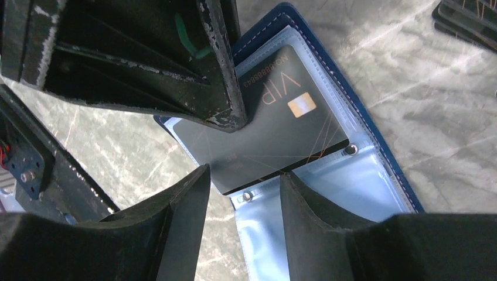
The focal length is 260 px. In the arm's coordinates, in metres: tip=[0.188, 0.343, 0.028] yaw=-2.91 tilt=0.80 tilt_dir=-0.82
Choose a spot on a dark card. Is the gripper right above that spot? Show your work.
Dark card: at (292, 134)
Going straight down, the gripper lands at: (243, 171)
Offset right in the picture ~ 0.030 m
Offset up in the picture ~ 0.025 m
Picture right, in the arm's axes = (cos(yaw), sin(yaw)) = (cos(-2.91), sin(-2.91)) = (-0.973, -0.230)
Picture up, in the arm's axes = (-sin(yaw), cos(yaw)) = (0.230, -0.973)
Move = offset right * picture right + offset up * picture up = 0.030 * (-0.973, -0.230) + 0.025 * (0.230, -0.973) = (-0.023, -0.031) m
Target = tip + move = (0.188, 0.343) + (-0.023, -0.031) = (0.165, 0.312) m
Distance to move = sqrt((-0.023)**2 + (-0.031)**2) = 0.039 m
Lined up (within 0.02 m)? 0.039 >= 0.02, so no
